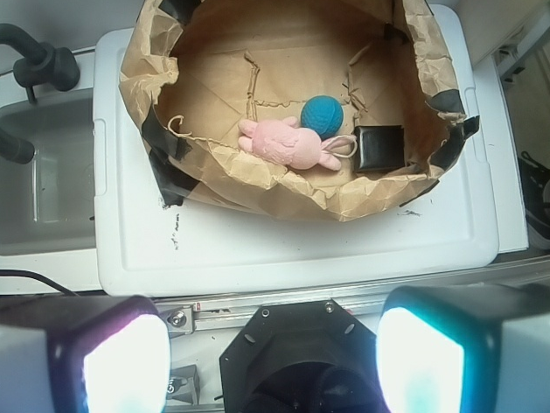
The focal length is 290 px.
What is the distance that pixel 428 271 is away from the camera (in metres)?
0.294

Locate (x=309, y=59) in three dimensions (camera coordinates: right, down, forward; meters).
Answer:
(0.035, -0.147, 0.288)

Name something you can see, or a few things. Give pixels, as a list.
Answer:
- white board (286,247)
- black box (381,146)

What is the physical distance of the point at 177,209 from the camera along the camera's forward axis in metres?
0.287

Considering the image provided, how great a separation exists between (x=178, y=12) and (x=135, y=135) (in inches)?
5.71

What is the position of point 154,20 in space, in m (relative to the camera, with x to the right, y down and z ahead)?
(-0.077, -0.119, 0.175)

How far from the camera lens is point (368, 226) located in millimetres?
294

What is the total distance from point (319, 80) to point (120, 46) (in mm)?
218

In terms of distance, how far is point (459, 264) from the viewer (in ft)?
0.971

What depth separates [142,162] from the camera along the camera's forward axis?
0.289m

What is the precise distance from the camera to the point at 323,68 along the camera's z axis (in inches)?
11.34

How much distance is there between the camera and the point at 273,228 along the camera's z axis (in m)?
0.289

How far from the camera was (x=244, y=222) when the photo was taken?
0.945ft
